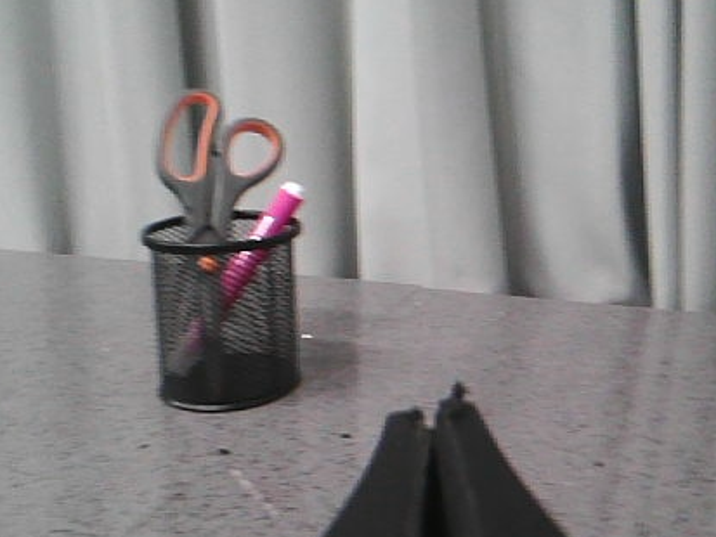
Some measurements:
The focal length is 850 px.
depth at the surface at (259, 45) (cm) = 71
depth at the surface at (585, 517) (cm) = 36
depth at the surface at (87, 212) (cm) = 86
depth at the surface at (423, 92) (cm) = 66
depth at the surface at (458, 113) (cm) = 66
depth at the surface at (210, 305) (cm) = 48
